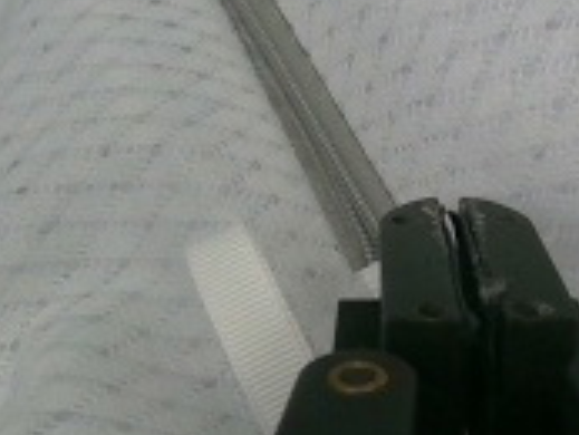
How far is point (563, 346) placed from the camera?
0.068 meters

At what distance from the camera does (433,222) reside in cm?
9.0

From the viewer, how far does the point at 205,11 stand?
0.143 m

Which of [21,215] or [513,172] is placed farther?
[21,215]

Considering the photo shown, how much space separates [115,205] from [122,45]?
3.5 centimetres

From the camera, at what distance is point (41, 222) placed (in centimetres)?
12.2

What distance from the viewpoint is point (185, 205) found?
0.116 metres

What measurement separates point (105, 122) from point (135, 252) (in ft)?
0.089

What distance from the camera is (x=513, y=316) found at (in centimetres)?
6.9

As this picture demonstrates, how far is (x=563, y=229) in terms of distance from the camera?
94 mm

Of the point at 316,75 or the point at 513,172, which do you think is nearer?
the point at 513,172

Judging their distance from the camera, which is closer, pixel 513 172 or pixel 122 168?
pixel 513 172

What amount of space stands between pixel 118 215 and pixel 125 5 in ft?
0.156

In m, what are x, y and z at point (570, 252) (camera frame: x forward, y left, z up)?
(0.092, -0.037, -0.005)

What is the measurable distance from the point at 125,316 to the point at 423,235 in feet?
0.151

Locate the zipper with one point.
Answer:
(266, 55)

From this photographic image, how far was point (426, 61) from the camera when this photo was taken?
114mm

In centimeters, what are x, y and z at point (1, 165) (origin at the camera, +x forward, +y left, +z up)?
(13.2, 4.7, 0.9)
